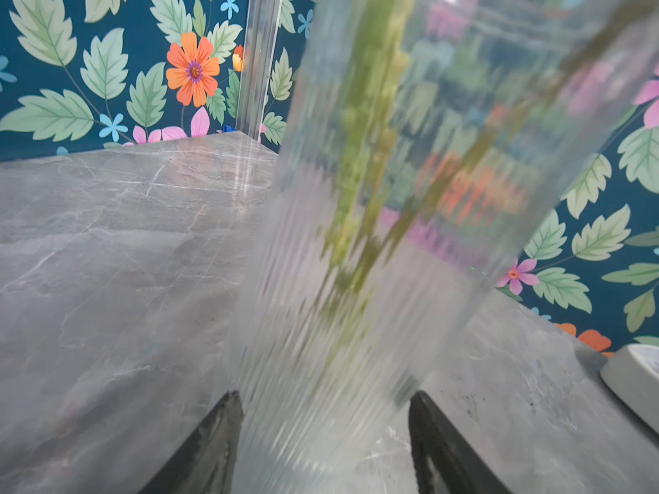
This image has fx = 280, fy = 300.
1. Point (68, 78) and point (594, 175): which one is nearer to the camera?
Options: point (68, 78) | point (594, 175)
point (68, 78)
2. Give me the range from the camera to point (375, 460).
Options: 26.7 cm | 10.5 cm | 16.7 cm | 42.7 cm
16.7 cm
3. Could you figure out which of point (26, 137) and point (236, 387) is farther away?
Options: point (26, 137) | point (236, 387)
point (26, 137)
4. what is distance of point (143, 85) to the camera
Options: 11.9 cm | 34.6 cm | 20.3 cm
34.6 cm
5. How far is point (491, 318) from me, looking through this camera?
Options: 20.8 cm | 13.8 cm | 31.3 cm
31.3 cm
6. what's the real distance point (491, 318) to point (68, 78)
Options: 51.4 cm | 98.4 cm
51.4 cm
